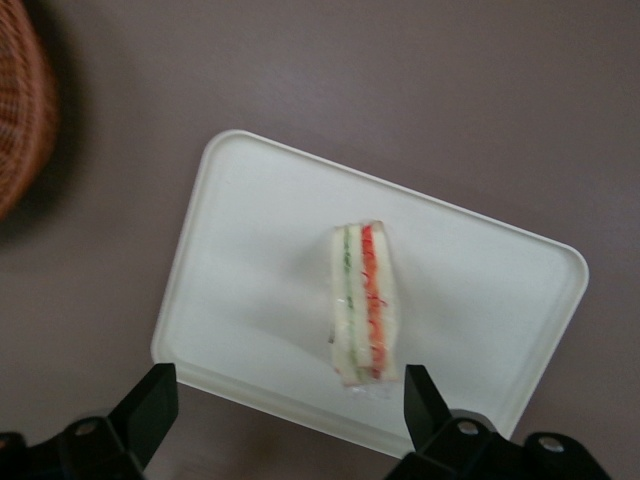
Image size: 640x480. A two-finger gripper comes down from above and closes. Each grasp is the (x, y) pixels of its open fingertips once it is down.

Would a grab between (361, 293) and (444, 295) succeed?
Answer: No

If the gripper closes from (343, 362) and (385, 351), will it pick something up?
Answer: No

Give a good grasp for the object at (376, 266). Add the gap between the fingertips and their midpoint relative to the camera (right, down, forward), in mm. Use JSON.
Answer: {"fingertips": [[316, 347], [415, 340]], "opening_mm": 81, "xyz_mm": [35, 80, 315]}

